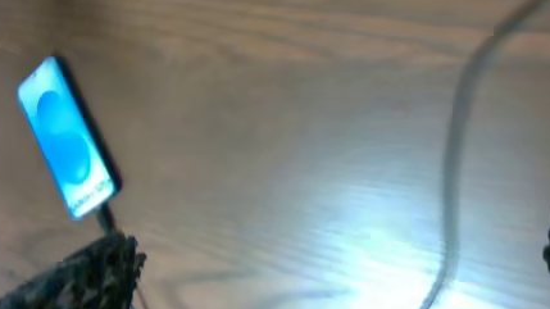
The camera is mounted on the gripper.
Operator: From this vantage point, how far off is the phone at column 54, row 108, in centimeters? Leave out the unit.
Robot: 42
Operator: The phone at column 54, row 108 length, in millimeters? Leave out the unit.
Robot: 155
